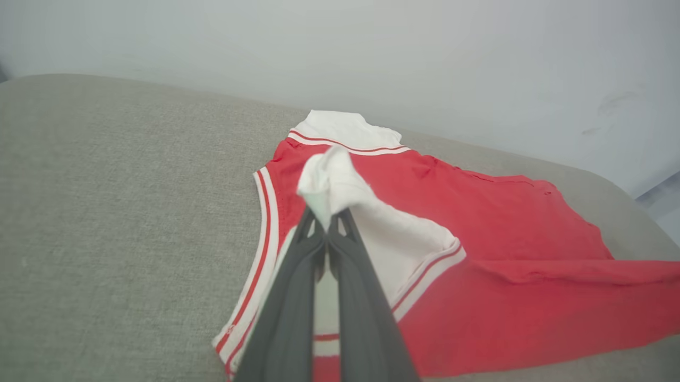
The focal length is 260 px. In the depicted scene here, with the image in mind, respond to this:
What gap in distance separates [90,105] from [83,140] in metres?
0.072

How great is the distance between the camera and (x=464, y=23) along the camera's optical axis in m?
0.481

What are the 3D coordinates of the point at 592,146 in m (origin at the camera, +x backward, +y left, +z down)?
(-0.705, -0.706, -0.094)

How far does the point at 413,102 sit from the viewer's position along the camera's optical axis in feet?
1.963

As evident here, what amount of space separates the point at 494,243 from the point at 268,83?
0.505 m

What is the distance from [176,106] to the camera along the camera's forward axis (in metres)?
0.325

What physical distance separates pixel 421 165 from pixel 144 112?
339 millimetres

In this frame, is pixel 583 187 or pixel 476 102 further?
pixel 476 102

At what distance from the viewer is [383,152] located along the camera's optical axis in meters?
0.339

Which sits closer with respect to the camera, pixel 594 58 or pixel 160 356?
pixel 160 356

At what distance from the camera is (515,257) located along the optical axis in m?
0.267

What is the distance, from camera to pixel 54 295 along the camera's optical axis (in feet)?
0.512

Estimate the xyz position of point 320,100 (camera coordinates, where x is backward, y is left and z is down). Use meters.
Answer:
(-0.587, 0.042, -0.180)

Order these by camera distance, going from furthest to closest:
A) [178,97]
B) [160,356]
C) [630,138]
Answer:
[630,138] → [178,97] → [160,356]

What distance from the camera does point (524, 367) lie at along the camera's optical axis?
201 mm

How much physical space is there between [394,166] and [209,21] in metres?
0.436

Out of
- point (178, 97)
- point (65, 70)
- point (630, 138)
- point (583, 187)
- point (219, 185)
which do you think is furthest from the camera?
point (630, 138)

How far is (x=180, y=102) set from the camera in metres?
0.332

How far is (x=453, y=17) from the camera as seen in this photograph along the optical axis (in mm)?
473

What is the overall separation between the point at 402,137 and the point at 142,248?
0.346 m

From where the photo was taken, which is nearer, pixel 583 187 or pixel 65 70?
pixel 583 187

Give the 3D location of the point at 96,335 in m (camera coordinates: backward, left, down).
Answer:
(-0.149, 0.146, 0.094)

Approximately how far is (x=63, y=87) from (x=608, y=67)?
96.5 cm
